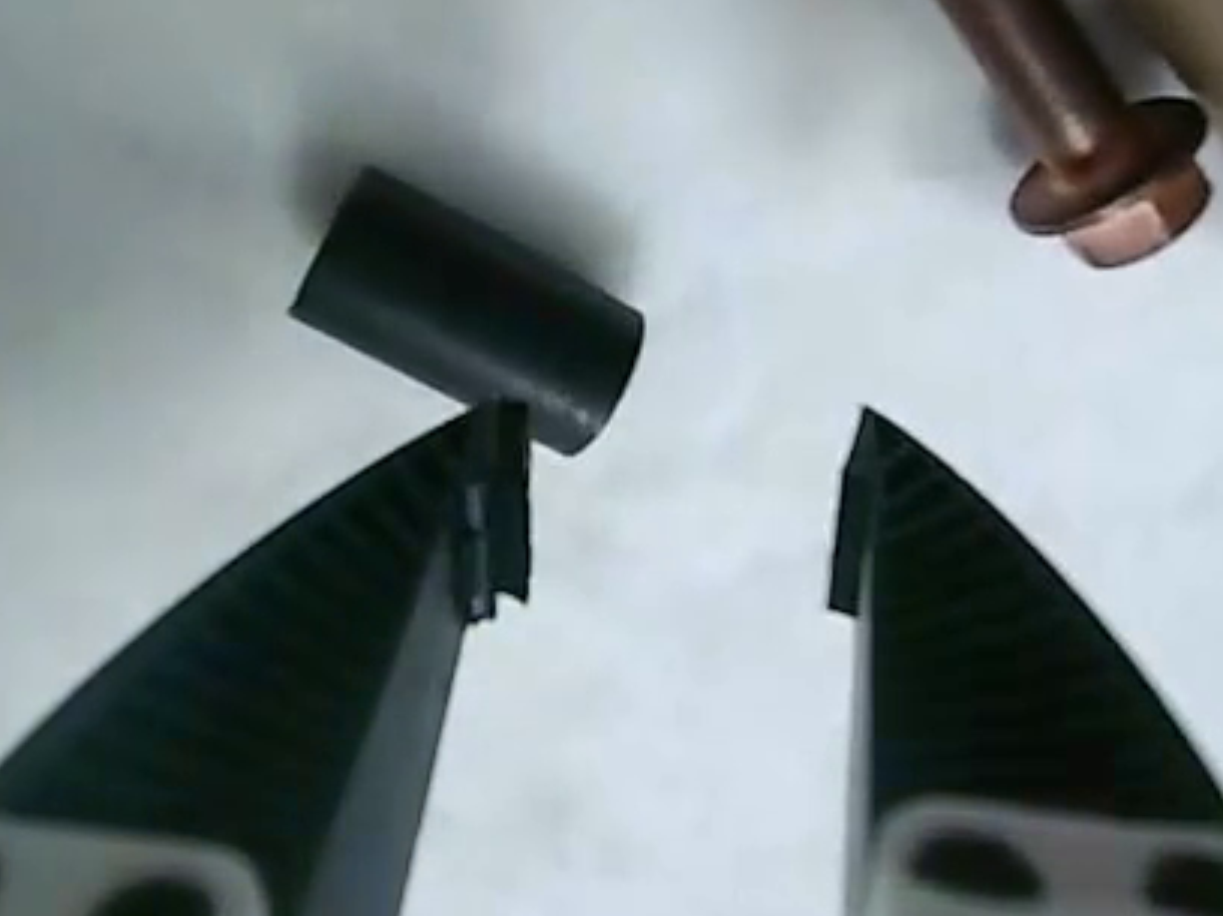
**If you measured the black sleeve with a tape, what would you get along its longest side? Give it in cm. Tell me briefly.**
Around 3.3 cm long.

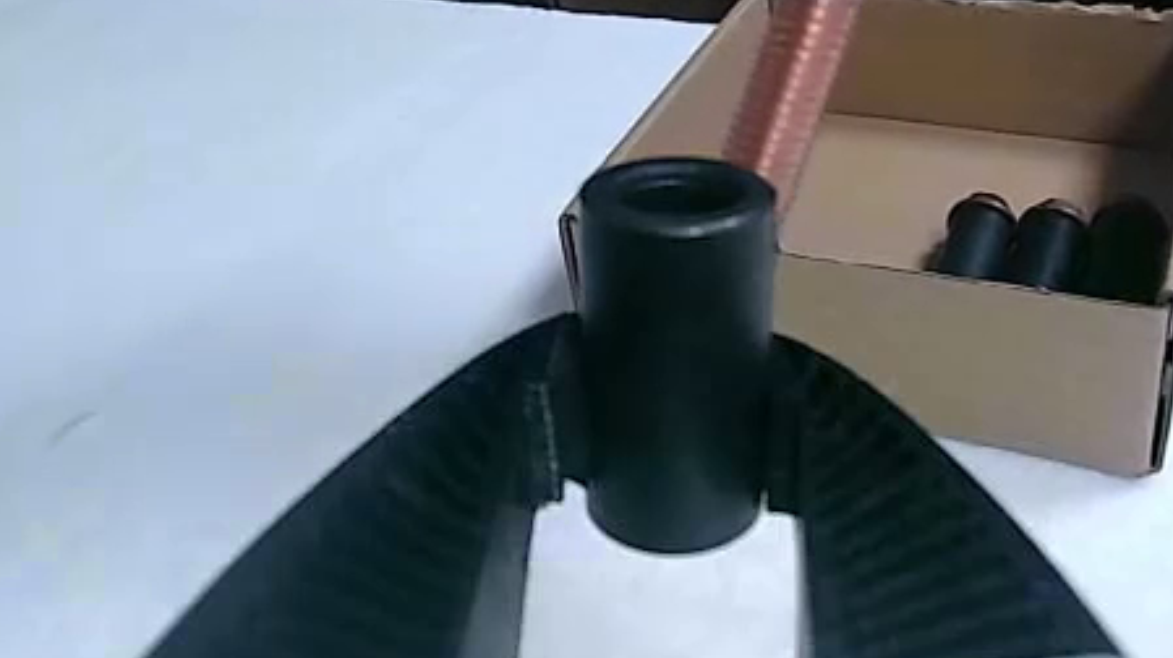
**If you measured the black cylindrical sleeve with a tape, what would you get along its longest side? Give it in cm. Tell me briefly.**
Around 4.3 cm long.

